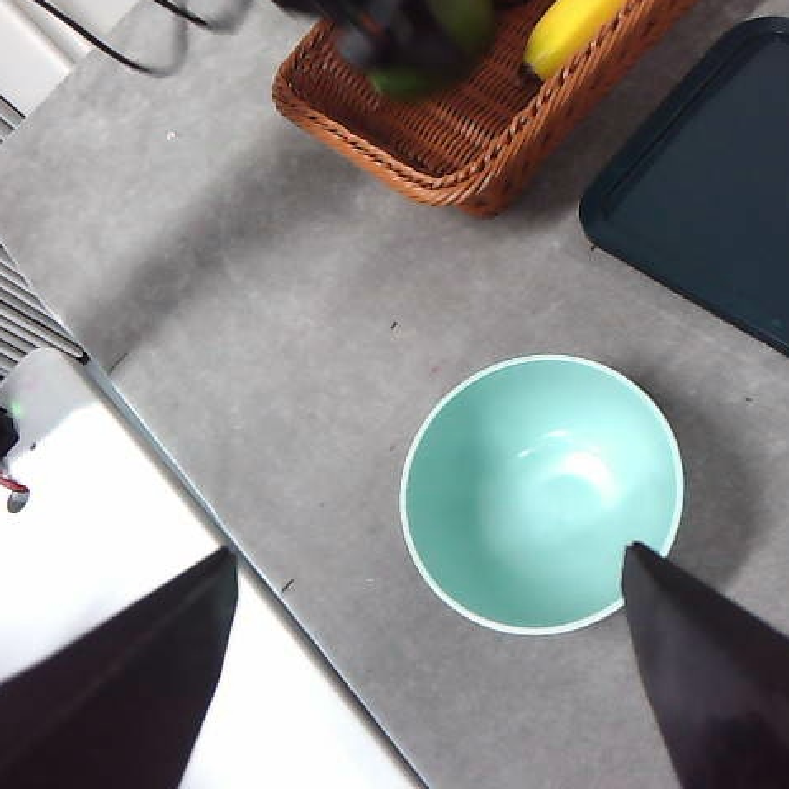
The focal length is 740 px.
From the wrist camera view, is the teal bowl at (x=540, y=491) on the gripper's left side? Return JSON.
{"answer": false}

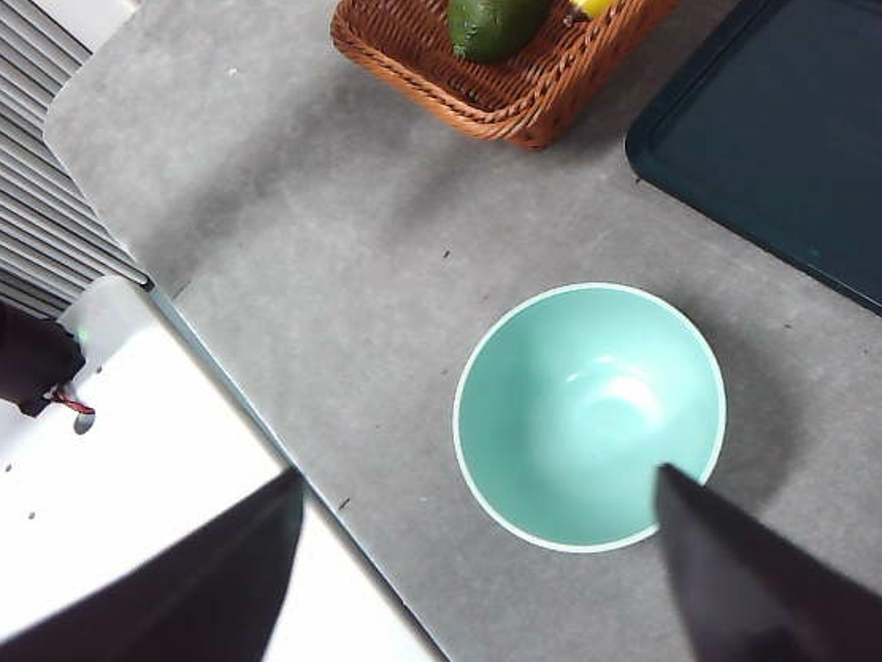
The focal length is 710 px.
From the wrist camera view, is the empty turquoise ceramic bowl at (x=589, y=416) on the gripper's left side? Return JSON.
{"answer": false}

